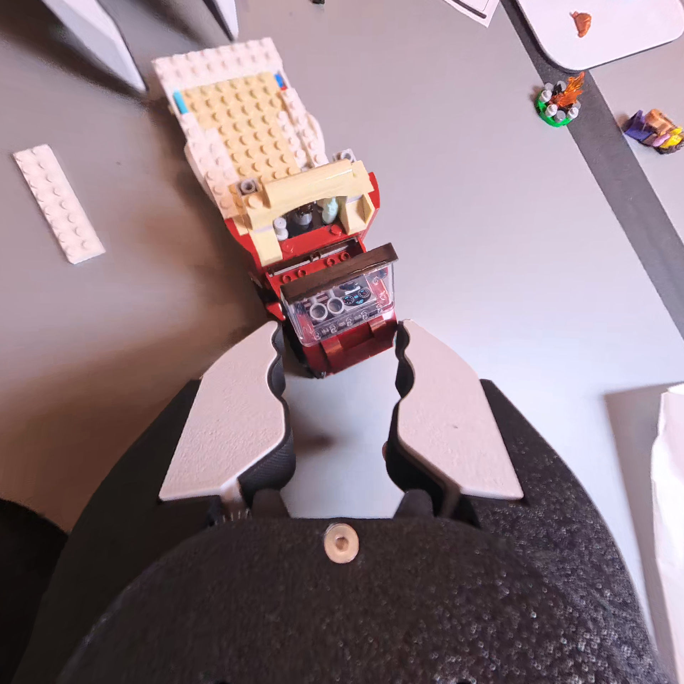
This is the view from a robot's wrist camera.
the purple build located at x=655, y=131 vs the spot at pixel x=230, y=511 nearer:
the spot at pixel x=230, y=511
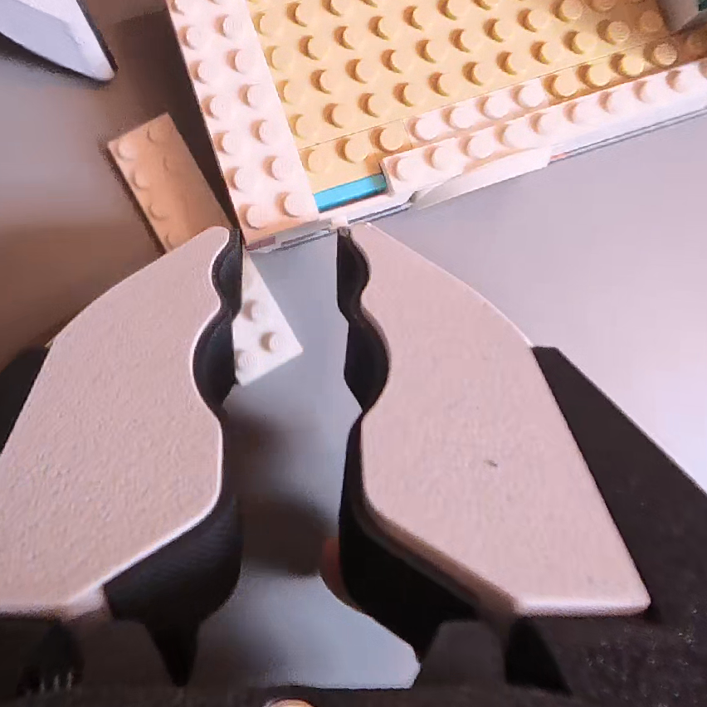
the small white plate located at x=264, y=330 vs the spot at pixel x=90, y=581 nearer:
the spot at pixel x=90, y=581
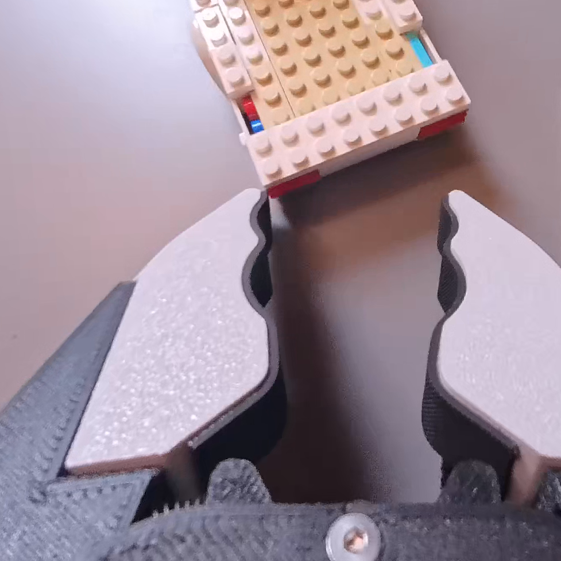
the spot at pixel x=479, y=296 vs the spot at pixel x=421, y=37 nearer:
the spot at pixel x=479, y=296
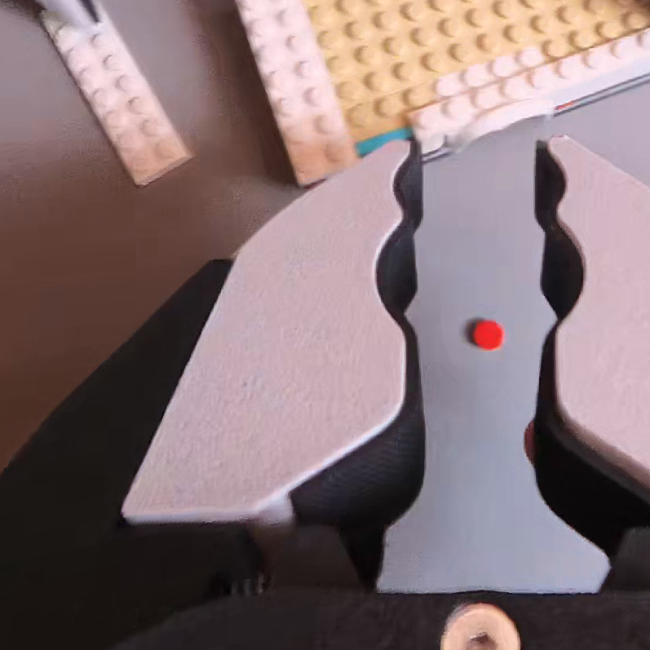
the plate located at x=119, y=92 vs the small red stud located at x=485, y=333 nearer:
the small red stud
